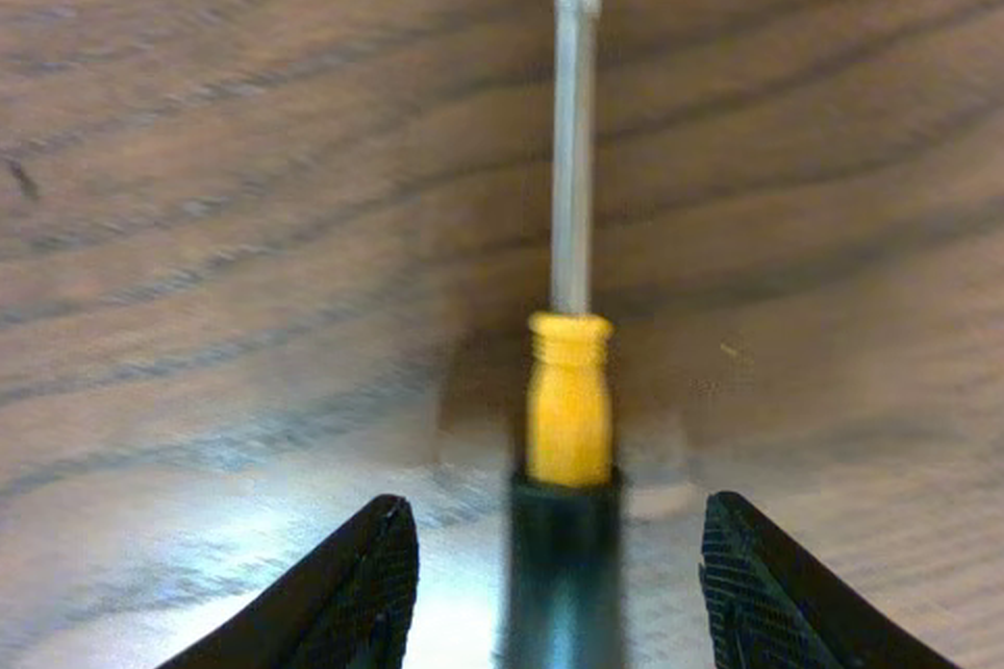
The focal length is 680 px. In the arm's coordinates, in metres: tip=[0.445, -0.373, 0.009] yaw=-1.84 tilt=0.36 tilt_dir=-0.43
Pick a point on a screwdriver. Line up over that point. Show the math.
Screwdriver: at (575, 530)
Where the gripper would land: (543, 528)
Error right in the image ~ 0.004 m
Error up in the image ~ 0.000 m
Image right, in the arm's axes = (cos(yaw), sin(yaw)) = (cos(-1.84), sin(-1.84)) = (-0.266, -0.964)
Image up, in the arm's axes = (-sin(yaw), cos(yaw)) = (0.964, -0.266)
Move = error right * image right + error up * image up = 0.004 * (-0.266, -0.964) + 0.000 * (0.964, -0.266) = (-0.001, -0.004) m
New position = tip + move = (0.445, -0.373) + (-0.001, -0.004) = (0.444, -0.377) m
Length of the move = sqrt((-0.001)**2 + (-0.004)**2) = 0.004 m
Lined up before moving (within 0.02 m)? 0.004 < 0.02, so yes
